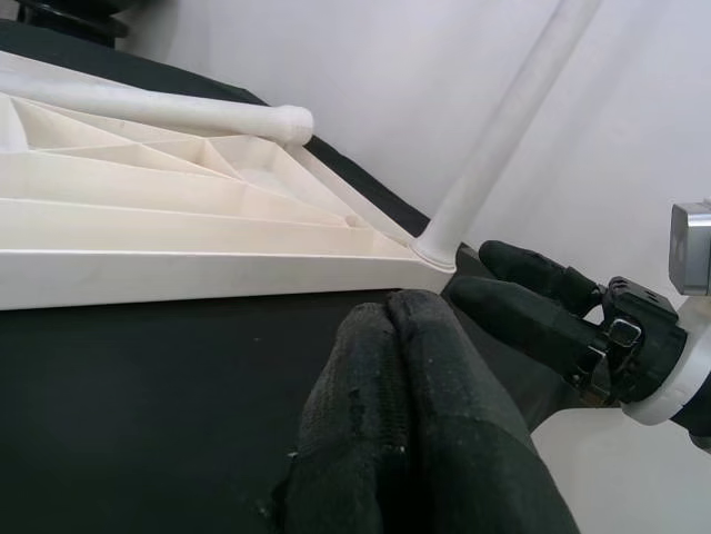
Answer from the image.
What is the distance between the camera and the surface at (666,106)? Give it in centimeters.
Around 56 cm.

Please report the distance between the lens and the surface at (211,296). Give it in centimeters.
I'd estimate 30 cm.

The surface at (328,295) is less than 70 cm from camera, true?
yes

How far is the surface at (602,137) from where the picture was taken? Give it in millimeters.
602 mm.

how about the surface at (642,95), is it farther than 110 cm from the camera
no

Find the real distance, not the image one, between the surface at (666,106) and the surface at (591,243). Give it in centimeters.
19 cm

